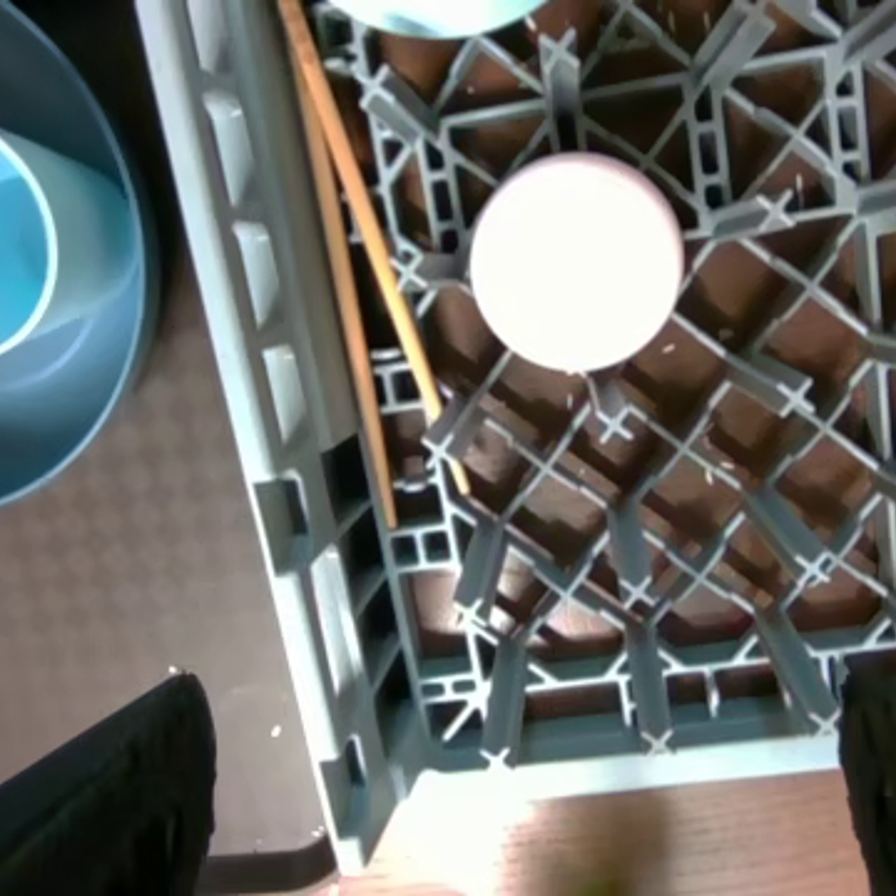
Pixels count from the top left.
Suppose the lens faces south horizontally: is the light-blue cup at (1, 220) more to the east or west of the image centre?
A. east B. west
A
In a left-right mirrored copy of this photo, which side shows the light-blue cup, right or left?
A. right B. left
A
